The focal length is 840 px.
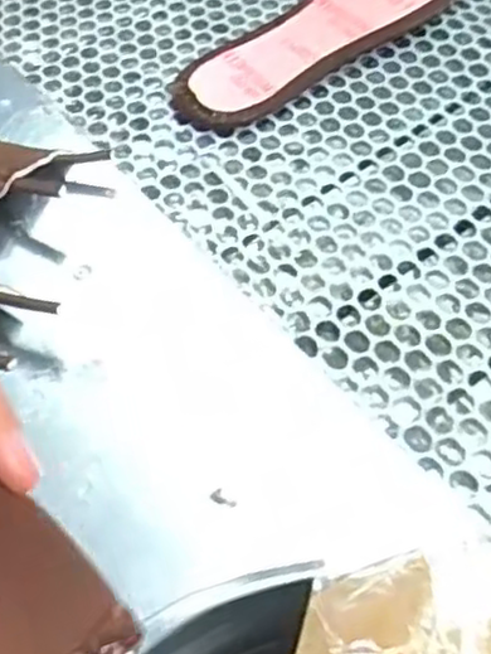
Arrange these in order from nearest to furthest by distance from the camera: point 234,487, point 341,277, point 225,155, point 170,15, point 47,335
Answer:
point 234,487 → point 47,335 → point 341,277 → point 225,155 → point 170,15

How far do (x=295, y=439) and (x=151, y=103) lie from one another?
24.0 centimetres

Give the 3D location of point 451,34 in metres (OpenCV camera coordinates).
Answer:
(0.137, -0.193, 0.550)

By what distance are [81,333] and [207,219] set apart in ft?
0.348

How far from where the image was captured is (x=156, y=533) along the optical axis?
343 mm

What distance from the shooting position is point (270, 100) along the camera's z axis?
506mm

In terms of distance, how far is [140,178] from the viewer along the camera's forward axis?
0.479 m

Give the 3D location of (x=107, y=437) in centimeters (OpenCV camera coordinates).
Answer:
(-5.9, 4.7, 36.7)

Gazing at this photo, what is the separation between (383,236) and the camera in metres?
0.459

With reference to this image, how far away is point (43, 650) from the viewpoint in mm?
207

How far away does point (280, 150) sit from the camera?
495 millimetres

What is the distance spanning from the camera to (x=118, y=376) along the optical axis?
1.264 ft

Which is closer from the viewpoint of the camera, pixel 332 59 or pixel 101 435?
pixel 101 435

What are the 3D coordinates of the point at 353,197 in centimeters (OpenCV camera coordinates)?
(6.1, -7.3, 47.6)

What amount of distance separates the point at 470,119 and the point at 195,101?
0.549 ft

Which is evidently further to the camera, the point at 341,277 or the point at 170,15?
the point at 170,15

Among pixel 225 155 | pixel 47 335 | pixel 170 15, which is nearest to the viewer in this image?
pixel 47 335

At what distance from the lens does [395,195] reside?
47.5cm

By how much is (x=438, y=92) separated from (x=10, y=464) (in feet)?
1.356

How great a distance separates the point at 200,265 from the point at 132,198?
5.9 cm

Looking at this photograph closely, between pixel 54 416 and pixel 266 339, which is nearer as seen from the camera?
pixel 54 416

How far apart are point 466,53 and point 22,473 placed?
0.450 metres

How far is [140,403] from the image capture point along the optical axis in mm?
379
